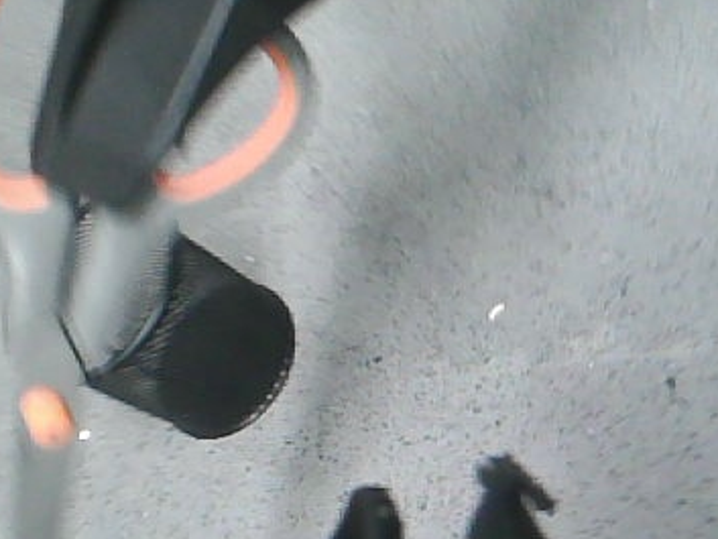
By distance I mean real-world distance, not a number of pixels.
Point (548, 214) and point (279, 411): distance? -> ~15.5 cm
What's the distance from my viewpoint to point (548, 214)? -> About 44.8 cm from the camera.
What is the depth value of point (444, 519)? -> Maybe 41.2 cm.
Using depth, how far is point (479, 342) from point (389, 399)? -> Looks like 4.8 cm.
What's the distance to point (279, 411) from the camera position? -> Somewhere near 47.3 cm.
